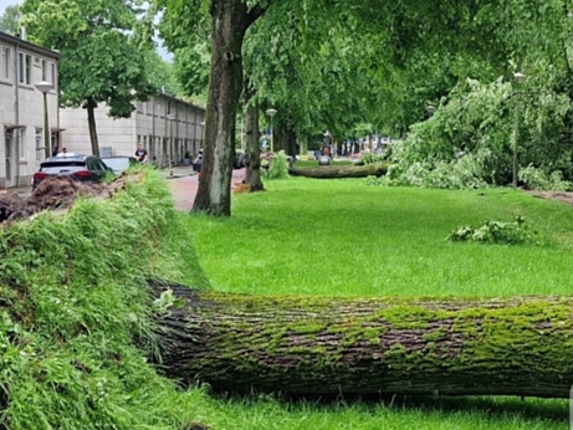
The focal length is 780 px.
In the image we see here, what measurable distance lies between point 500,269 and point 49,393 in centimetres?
767

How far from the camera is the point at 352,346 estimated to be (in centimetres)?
433

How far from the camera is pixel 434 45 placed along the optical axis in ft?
55.4

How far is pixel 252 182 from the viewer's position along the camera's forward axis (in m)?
26.7

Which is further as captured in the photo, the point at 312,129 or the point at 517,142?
the point at 312,129

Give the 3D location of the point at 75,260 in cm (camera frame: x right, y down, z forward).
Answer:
(-108, 23, 409)

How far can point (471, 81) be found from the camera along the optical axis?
32.0 m

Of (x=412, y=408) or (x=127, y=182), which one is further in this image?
(x=127, y=182)

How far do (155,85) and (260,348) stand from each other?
48.5 m

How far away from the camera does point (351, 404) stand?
14.8 feet

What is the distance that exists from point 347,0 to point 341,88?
15.8m

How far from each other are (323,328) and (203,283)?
1956 millimetres

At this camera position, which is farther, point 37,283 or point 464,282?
point 464,282

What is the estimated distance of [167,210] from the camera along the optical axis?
6.09 m

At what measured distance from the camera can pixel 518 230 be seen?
12882 mm

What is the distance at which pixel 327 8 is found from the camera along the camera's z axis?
49.5 feet

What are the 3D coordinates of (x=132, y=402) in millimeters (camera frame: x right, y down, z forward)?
(-722, 879, 3711)

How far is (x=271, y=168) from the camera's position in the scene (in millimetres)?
37186

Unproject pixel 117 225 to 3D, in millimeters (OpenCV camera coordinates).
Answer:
(-983, 62, 4627)

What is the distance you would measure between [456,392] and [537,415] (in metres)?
0.55

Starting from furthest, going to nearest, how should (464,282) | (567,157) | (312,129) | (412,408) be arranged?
(312,129)
(567,157)
(464,282)
(412,408)

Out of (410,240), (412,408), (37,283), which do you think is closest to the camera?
(37,283)

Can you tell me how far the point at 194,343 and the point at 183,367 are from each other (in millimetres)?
147
